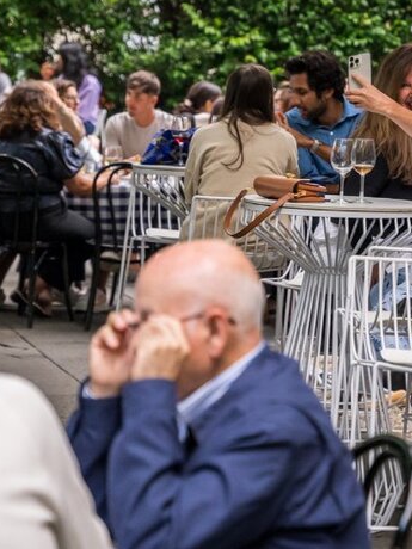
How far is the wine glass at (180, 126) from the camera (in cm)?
985.2
